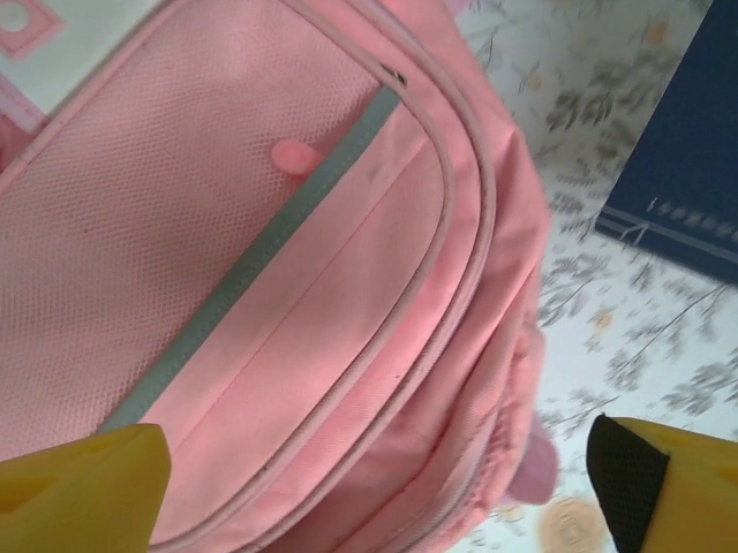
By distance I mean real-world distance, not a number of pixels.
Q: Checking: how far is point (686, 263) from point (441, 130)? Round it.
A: 11 centimetres
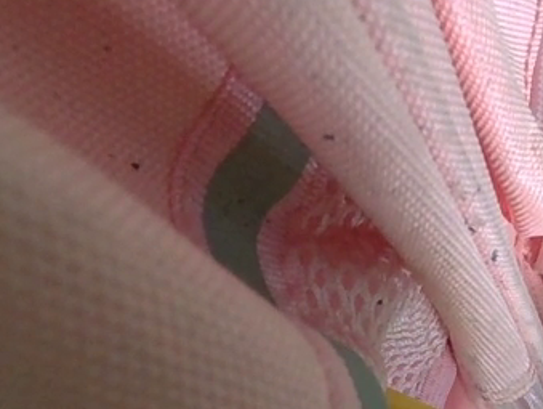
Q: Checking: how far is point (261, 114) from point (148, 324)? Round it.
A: 7 centimetres
